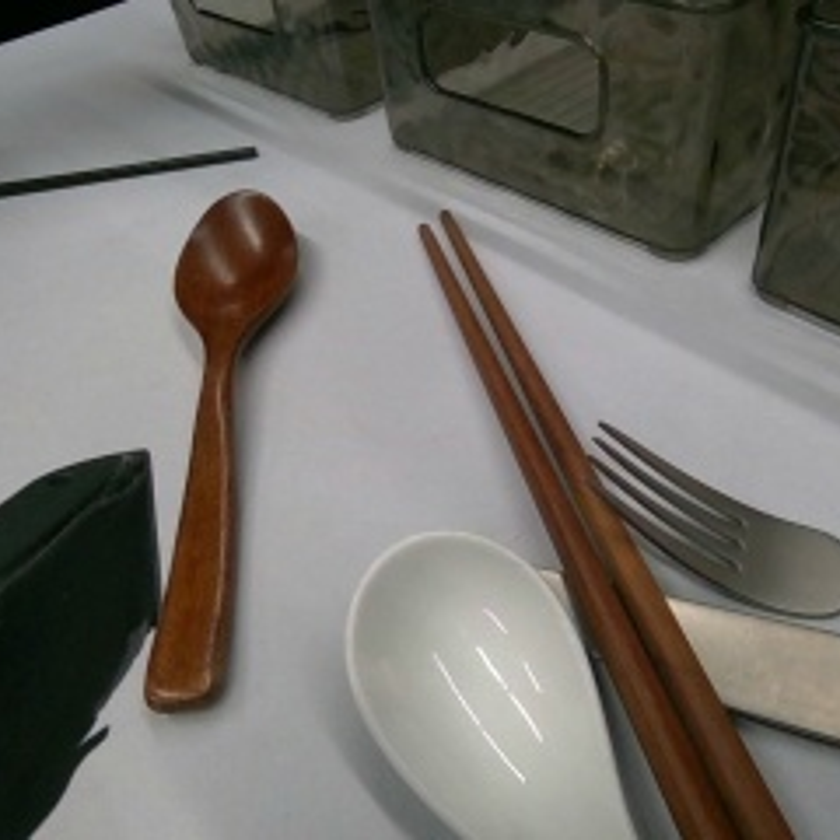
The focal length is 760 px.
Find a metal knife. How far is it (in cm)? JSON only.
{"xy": [831, 687], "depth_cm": 13.9}
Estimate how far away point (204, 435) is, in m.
0.200
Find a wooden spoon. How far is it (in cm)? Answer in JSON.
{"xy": [236, 260], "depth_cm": 24.1}
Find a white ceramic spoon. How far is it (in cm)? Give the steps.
Pixel: (470, 670)
Opposite edges: (369, 725), (589, 669)
Apparent span = √((589 - 369)² + (725 - 669)²) = 227 px
Actual span ≈ 4.1 cm
Depth = focal length · actual span / apparent span = 760 · 4.1 / 227 = 13.7 cm
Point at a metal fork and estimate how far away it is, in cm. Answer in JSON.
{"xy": [778, 565], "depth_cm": 16.0}
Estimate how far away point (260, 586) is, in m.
0.176
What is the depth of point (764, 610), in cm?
15.5
